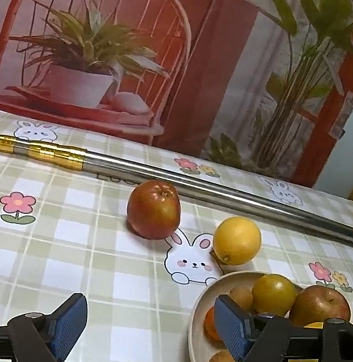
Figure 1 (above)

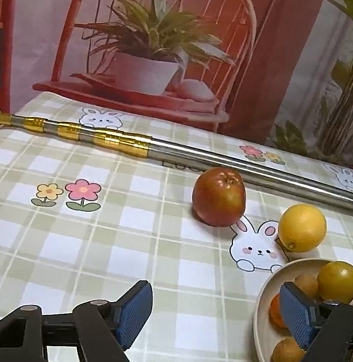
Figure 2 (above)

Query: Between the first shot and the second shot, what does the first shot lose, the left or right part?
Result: left
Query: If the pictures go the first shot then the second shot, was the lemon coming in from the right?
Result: no
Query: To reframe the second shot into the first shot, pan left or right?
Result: right
